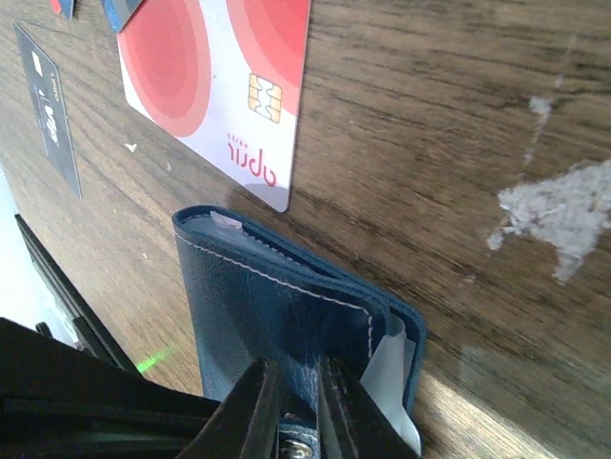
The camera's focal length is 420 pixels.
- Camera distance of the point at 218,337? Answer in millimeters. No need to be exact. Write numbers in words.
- one hundred twenty-six millimetres
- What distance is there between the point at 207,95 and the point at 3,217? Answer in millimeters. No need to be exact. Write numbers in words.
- five hundred fifty-nine millimetres
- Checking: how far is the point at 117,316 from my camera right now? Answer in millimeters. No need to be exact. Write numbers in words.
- three hundred three millimetres
